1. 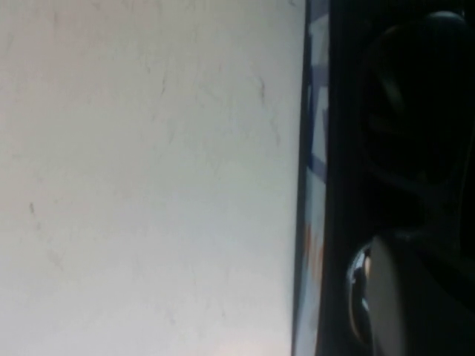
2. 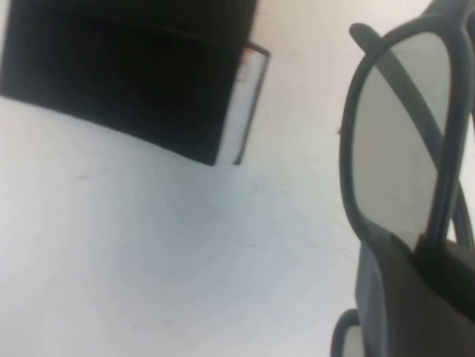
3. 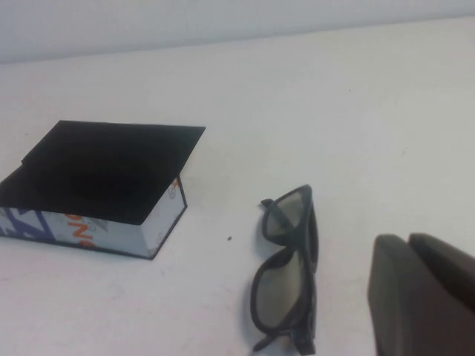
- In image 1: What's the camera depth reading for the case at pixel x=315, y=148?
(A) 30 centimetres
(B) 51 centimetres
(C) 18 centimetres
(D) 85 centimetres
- (C)
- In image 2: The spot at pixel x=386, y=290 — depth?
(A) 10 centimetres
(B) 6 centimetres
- (A)
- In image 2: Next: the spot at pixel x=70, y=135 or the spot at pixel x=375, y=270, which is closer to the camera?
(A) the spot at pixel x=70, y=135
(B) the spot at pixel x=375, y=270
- (B)
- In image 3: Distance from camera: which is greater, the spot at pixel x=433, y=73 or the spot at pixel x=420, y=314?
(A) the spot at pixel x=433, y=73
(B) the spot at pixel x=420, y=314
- (A)
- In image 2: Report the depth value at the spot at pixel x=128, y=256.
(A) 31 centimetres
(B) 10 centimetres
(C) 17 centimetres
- (A)
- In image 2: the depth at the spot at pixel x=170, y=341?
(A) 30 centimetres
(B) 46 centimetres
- (A)
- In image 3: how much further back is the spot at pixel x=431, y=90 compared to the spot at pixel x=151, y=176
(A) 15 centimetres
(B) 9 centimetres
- (A)
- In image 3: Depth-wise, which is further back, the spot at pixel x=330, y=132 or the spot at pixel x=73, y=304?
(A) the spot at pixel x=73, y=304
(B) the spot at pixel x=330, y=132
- (B)
